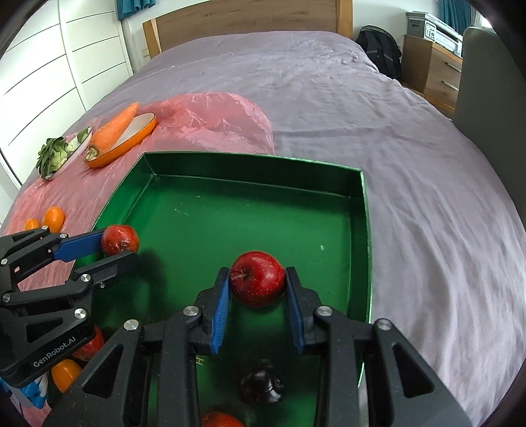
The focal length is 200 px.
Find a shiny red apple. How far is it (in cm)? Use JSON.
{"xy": [256, 273], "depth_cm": 10.2}
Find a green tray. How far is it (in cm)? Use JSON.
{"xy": [198, 209], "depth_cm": 17.7}
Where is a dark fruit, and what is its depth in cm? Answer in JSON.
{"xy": [260, 386], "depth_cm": 7.9}
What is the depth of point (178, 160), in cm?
18.9
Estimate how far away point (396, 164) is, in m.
0.195
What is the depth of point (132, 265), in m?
0.125
